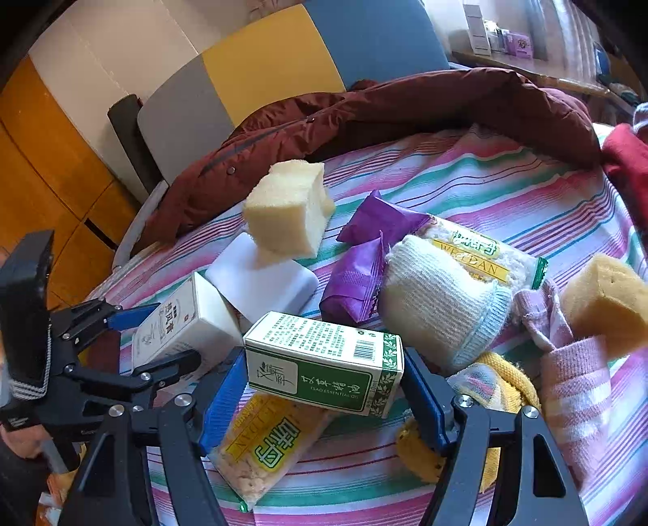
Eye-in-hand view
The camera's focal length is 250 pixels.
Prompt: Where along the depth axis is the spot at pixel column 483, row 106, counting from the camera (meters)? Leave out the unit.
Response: 0.198

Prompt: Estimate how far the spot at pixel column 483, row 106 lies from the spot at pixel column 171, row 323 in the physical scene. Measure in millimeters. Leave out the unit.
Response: 395

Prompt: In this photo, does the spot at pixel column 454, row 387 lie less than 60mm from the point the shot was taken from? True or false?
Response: False

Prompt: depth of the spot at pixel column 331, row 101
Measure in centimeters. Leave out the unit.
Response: 34.2

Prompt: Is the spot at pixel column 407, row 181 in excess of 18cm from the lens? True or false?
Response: True

